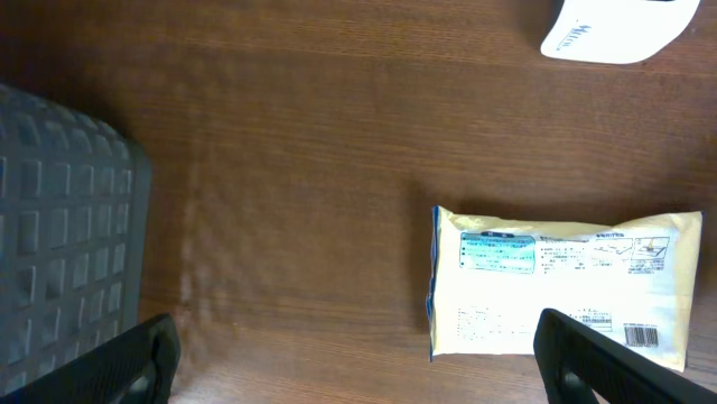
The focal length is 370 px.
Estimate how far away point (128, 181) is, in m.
0.341
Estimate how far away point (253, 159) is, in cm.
36.5
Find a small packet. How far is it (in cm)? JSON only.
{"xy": [603, 273], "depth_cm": 30.2}
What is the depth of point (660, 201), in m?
0.322
